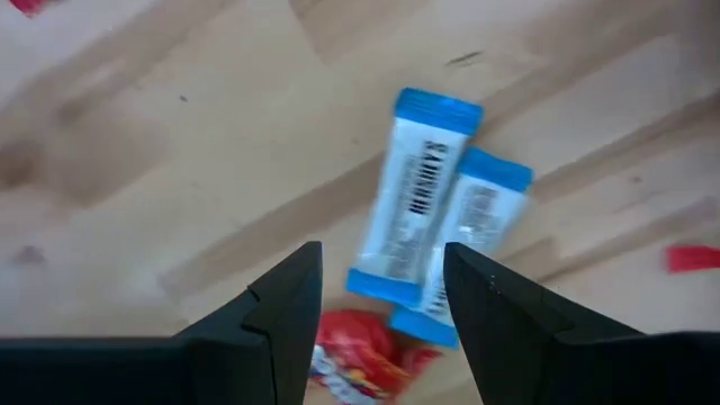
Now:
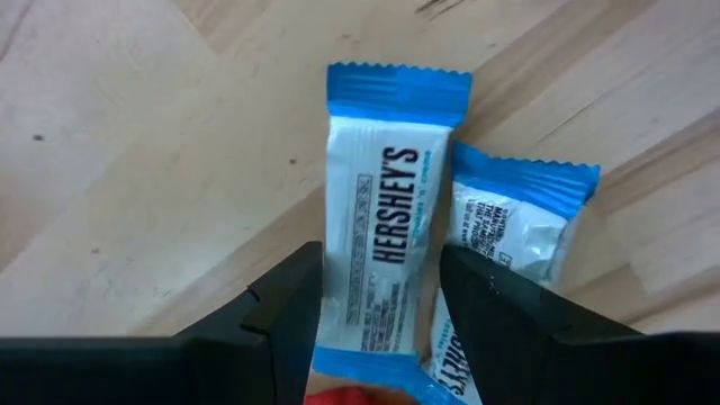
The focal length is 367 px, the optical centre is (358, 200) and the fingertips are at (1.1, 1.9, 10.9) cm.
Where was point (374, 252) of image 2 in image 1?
[410, 205]
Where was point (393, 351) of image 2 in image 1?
[407, 277]
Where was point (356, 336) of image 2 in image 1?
[383, 264]
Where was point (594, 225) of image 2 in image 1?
[535, 208]
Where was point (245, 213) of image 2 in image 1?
[320, 171]
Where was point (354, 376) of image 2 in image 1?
[374, 296]
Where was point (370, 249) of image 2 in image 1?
[407, 203]
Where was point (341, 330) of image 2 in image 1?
[375, 258]
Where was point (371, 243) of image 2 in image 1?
[409, 199]
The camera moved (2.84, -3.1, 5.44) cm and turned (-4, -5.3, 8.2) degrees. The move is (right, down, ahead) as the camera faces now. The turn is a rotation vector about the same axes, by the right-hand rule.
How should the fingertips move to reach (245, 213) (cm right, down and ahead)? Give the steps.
Match in image 1: (320, 171)
Lens distortion: small
Without the rotation = (320, 171) rotated by (4, 5.3, -8.2) degrees = (348, 149)
Shift in x = 348 - 245 = 103 px
Pixels from centre = 348 - 358 = -10 px
Depth = (focal length * move right - pixels from centre * move ahead) / shift = (367 * 2.84 - (-10) * 5.44) / 103 = (1042.28 - (-54.4)) / 103 = 1096.68 / 103 = 10.6 cm
Right of the camera = (x - centre x) * depth / focal length = (245 - 358) * 10.6 / 367 = -3.3 cm
Down from the camera = (y - centre y) * depth / focal length = (213 - 200) * 10.6 / 367 = 0.4 cm
Offset = (right, down, depth) - fingertips = (-3.3, 0.4, 10.6) - (1.1, 1.9, 10.9) = (-4.4, -1.5, -0.3) cm
Is that point where the fingertips would close? maybe
